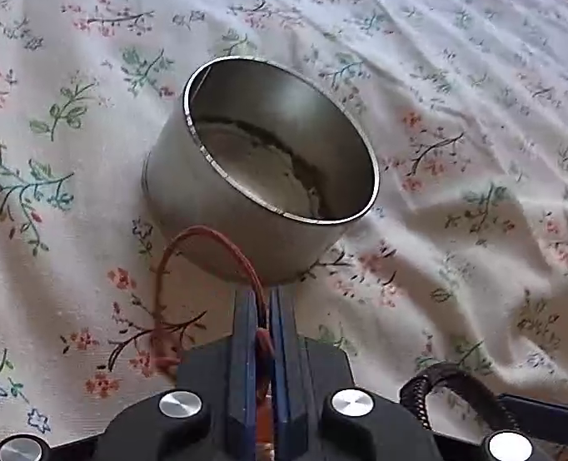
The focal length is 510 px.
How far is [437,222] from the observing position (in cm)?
29.0

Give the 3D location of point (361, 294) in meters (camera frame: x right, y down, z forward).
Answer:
(0.036, 0.031, 0.241)

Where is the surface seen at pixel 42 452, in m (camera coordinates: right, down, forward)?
(-0.035, 0.034, 0.066)

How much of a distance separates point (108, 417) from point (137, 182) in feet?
0.35

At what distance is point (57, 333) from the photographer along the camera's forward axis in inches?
6.70

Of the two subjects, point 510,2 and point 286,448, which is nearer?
point 286,448

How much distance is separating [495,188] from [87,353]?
0.24 m

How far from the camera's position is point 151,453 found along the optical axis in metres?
0.07

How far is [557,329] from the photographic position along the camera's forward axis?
271 mm

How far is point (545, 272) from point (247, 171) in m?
0.18

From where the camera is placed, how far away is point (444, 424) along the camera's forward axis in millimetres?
223

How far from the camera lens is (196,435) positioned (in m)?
0.08

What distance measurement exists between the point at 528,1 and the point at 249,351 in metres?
0.74

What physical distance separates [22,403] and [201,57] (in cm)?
22.1

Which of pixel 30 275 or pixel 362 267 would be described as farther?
pixel 362 267

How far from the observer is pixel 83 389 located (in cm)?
16.5

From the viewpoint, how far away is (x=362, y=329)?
23.2 centimetres

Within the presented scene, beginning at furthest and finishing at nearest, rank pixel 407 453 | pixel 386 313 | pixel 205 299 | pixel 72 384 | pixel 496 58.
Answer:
pixel 496 58
pixel 386 313
pixel 205 299
pixel 72 384
pixel 407 453

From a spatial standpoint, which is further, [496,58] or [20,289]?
[496,58]

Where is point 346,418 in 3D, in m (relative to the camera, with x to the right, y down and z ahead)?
(0.010, 0.030, 0.077)

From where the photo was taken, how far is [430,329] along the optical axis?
0.25 m

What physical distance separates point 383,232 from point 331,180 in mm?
41

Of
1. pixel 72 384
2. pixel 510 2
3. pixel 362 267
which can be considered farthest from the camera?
pixel 510 2
